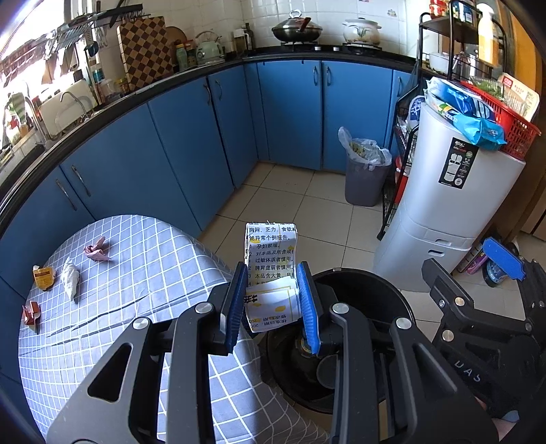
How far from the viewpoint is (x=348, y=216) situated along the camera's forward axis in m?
1.108

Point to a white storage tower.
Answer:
(454, 205)

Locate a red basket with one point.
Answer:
(512, 126)

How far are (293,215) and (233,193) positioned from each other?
1.410ft

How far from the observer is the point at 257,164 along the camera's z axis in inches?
59.98

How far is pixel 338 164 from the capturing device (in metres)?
1.277

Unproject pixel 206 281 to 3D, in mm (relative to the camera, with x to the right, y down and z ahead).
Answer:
(-81, 76, 243)

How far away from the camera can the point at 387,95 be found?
33.20 inches

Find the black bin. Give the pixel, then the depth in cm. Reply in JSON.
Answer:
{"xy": [362, 278], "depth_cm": 30.6}

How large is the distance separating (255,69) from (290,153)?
60.8 cm

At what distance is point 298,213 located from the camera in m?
1.158

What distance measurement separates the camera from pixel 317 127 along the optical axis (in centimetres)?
114.7

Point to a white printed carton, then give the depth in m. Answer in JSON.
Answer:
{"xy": [271, 244], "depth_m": 0.121}

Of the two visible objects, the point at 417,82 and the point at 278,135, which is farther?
the point at 278,135

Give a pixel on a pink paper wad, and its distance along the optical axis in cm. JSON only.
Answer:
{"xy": [96, 251], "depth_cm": 24.6}

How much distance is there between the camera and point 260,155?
1467 mm

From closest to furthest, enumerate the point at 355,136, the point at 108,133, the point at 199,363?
the point at 199,363 < the point at 108,133 < the point at 355,136

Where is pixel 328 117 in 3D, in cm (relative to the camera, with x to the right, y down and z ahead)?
(32.1, -58.2, 107.4)

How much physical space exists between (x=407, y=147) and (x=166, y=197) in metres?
0.943

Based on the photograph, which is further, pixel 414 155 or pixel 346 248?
pixel 346 248

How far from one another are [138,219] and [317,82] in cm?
106.7

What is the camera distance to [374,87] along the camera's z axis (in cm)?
84.6

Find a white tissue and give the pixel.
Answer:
(71, 277)
